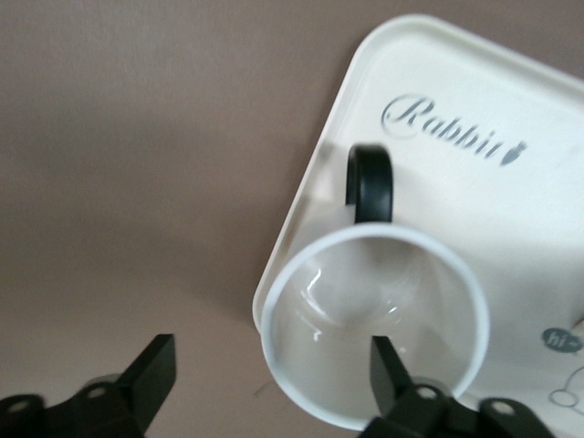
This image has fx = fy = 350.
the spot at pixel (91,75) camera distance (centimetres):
22
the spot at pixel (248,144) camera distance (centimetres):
22
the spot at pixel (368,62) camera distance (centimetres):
20
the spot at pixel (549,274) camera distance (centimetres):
23
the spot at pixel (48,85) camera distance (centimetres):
22
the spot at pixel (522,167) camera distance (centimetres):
21
